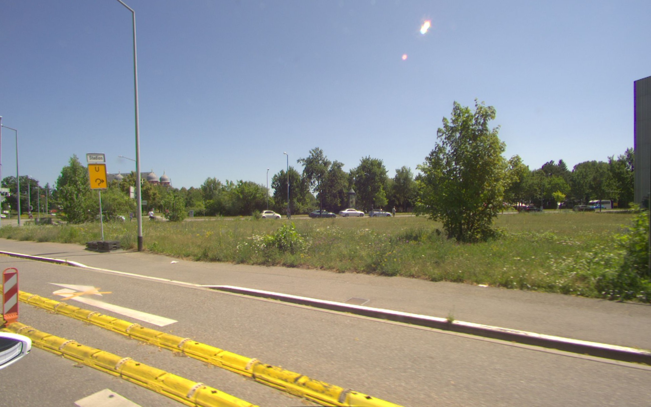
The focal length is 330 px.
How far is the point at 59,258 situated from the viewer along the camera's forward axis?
10576 millimetres

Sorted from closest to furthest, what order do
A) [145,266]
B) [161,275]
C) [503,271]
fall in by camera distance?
1. [503,271]
2. [161,275]
3. [145,266]

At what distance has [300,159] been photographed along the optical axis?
173 ft

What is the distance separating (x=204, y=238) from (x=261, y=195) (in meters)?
59.4

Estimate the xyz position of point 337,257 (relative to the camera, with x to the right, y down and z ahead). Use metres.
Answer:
(0.30, 1.17, 8.52)

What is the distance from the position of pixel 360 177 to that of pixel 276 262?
70.1 m

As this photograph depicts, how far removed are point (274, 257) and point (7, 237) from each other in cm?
1927

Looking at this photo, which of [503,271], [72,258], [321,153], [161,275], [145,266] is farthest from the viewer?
[321,153]

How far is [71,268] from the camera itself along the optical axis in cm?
926

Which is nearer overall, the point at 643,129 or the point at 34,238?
the point at 34,238

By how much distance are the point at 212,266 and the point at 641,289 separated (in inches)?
355

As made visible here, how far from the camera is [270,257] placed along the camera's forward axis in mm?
9009

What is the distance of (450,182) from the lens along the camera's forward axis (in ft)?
47.1

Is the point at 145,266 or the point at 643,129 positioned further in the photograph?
the point at 643,129

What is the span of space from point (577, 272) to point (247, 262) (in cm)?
747

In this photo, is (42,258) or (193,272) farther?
(42,258)

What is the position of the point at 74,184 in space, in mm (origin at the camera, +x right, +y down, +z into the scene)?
(-22945, -2236, 30392)

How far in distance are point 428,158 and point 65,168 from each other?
3244cm

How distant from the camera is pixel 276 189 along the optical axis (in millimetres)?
76939

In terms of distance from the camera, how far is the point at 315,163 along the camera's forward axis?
50.6 meters

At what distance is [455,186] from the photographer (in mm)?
12081

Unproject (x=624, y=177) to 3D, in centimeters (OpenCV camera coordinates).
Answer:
(6366, -662, 7091)

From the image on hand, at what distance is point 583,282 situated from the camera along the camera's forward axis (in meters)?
5.65
